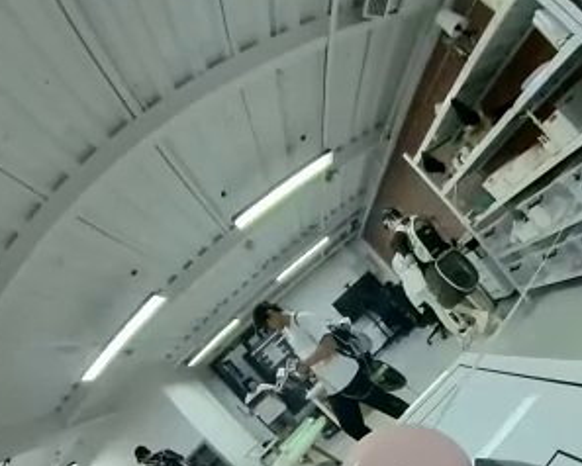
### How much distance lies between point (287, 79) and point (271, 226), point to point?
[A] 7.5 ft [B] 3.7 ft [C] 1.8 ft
[A] 7.5 ft

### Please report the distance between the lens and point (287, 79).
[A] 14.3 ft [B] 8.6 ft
[B] 8.6 ft

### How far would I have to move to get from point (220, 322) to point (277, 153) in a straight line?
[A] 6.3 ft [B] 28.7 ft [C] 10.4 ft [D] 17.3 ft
[C] 10.4 ft

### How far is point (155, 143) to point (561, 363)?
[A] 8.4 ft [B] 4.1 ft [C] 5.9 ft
[A] 8.4 ft

